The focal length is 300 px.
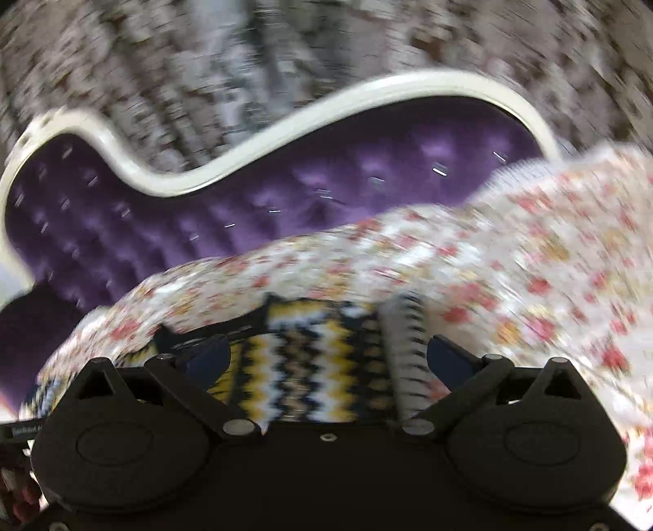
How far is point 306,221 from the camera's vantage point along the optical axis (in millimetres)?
477

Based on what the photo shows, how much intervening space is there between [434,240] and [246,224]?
32.1cm

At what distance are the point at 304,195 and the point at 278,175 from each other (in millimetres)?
54

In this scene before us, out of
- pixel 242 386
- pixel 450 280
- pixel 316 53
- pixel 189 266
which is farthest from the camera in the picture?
pixel 189 266

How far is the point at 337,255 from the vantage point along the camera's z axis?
39.5 cm

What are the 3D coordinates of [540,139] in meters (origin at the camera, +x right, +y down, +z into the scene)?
(0.332, -0.204, 0.364)

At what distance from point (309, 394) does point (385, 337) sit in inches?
2.85

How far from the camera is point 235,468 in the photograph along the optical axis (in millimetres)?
45

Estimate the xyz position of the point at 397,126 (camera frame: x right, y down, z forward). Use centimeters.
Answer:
(9.5, -20.1, 39.3)

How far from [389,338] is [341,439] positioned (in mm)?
178

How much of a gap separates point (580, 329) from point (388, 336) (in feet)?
0.518

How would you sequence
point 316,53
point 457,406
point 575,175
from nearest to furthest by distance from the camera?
1. point 457,406
2. point 575,175
3. point 316,53

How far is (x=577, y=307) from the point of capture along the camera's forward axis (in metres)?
0.189

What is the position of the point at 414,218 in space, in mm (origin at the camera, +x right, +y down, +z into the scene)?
(112, -66, 394)

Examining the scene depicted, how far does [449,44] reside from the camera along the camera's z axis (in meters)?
0.343

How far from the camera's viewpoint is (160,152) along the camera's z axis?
515 mm

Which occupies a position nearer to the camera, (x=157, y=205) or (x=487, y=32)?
(x=487, y=32)

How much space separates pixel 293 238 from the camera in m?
0.453

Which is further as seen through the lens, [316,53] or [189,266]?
[189,266]

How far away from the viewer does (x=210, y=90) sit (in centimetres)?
41.6

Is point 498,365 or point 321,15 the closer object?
point 498,365

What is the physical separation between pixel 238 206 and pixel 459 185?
1.182ft

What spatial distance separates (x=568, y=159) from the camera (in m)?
0.370
